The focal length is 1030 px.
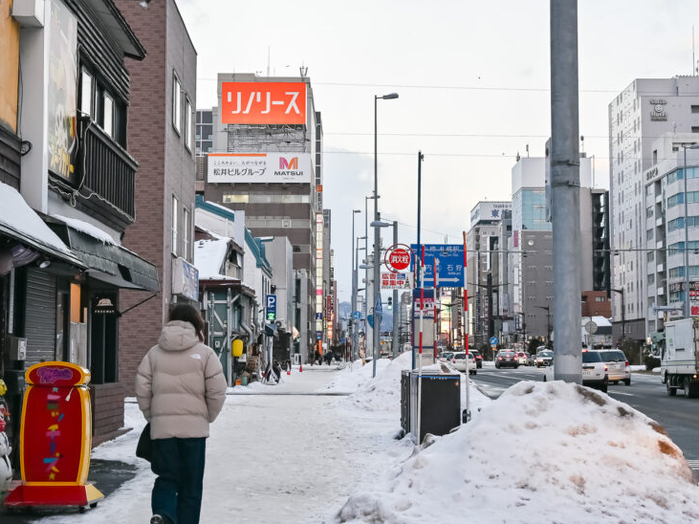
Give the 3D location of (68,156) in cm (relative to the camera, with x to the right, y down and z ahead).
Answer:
(-410, -154, 1500)

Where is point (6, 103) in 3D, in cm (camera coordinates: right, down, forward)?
(-418, -192, 1248)

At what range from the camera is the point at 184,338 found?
8.08 m

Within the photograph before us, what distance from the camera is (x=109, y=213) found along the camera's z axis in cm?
1815

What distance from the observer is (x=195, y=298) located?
33081mm

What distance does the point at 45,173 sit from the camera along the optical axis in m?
13.5

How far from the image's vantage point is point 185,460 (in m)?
7.93

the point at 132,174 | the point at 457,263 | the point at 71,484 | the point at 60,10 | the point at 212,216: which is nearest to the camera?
the point at 71,484

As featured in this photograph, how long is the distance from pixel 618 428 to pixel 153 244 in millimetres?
19718

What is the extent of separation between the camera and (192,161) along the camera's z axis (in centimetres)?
3201

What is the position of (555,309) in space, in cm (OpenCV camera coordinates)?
(191, 44, 964)

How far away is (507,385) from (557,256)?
32.3m

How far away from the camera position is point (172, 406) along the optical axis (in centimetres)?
793

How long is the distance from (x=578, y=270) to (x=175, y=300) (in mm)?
20490

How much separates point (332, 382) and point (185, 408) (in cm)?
3624

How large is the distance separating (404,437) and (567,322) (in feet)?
26.2

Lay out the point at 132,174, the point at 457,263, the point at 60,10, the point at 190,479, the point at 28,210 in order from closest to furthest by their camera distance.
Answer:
the point at 190,479, the point at 28,210, the point at 60,10, the point at 132,174, the point at 457,263

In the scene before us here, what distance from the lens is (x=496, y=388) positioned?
3768 cm

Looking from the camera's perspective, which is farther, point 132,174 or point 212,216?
point 212,216

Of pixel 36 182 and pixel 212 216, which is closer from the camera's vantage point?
pixel 36 182

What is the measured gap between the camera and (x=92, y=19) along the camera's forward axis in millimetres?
16906

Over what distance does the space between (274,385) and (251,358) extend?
3.83 m

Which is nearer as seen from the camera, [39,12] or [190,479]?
[190,479]
